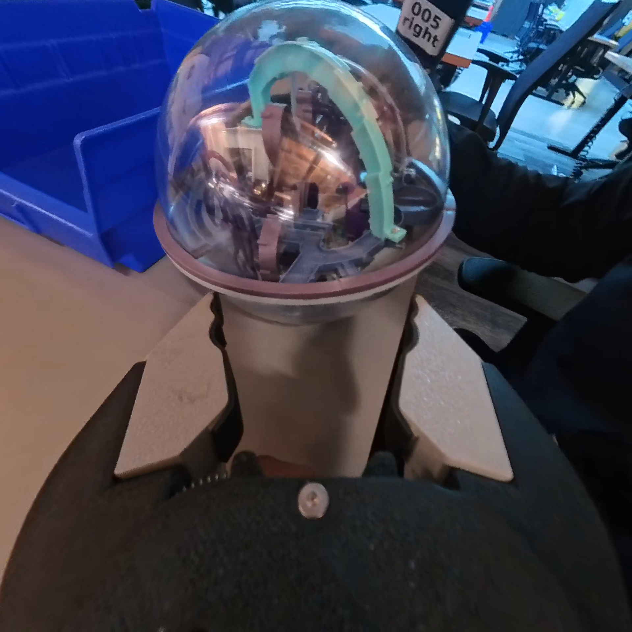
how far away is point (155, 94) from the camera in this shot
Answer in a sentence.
The camera is 0.341 meters from point (155, 94).
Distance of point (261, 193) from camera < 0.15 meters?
yes
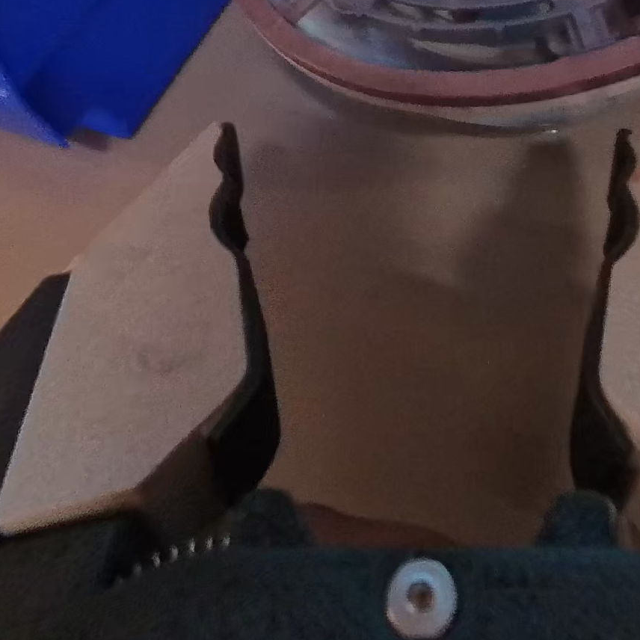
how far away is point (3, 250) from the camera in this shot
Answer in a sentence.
The camera is 0.228 meters from point (3, 250).
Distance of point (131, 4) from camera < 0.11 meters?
no
